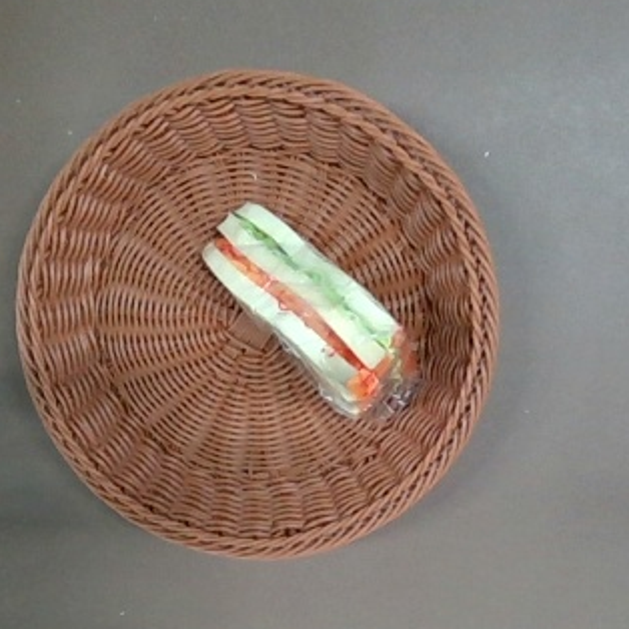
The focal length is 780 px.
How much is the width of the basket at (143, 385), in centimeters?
Roughly 29.2 cm
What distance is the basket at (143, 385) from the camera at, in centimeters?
Roughly 52.7 cm
